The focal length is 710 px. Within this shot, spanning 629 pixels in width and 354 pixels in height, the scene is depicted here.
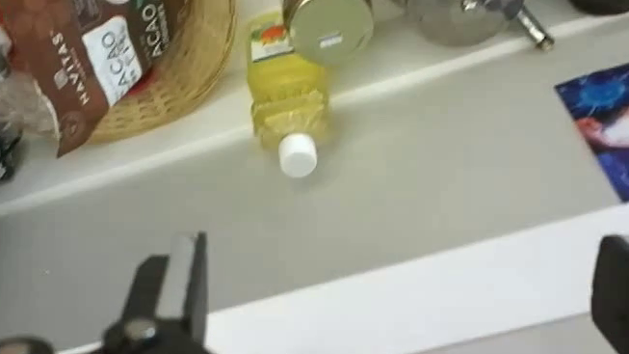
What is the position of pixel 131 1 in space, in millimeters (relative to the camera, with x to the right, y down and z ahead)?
(-152, -145, 579)

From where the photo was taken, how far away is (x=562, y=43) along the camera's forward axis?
0.651 metres

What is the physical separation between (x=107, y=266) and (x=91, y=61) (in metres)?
0.186

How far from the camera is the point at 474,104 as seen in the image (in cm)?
63.1

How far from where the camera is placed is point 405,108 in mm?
652

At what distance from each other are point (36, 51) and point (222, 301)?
9.67 inches

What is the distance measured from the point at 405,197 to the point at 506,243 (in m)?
0.319

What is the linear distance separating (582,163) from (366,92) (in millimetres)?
209

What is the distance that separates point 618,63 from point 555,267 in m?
0.422

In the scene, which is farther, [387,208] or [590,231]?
[387,208]

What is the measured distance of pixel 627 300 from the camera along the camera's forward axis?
0.152m

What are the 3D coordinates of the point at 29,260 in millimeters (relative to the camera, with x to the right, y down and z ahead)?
(-276, 81, 665)

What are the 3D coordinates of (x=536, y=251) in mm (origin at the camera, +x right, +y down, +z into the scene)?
(79, 27, 259)

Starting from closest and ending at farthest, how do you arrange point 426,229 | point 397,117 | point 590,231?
point 590,231
point 426,229
point 397,117

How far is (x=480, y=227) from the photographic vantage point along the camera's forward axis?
1.784ft

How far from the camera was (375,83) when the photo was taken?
67.8 cm

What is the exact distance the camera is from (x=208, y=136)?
2.281 ft

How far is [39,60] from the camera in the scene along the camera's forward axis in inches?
21.38

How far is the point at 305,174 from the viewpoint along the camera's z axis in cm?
60.1

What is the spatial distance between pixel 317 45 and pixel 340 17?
3.0 cm

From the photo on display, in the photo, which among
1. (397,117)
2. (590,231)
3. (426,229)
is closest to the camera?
(590,231)

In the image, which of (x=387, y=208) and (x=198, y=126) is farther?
(x=198, y=126)

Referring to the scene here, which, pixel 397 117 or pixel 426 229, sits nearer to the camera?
pixel 426 229
